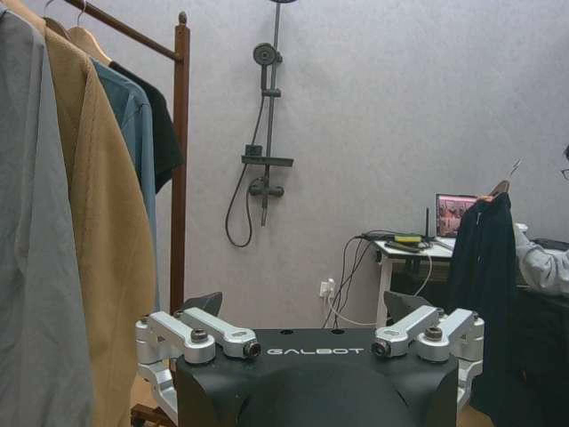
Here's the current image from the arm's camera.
Input: Tell me how far into the scene the point at (530, 286) sits, measured from the camera. Give it in feet.
Output: 3.9 feet.
Input: How much greater is the camera distance to the point at (531, 78) than to the point at (34, 327) in feet?
Output: 4.7 feet.
Input: Tell me how far into the scene the point at (32, 156) sits, measured from the camera. Give it in feet.
Output: 1.7 feet.
Input: From the camera, how far is the point at (547, 390) in feet?
Output: 4.3 feet.
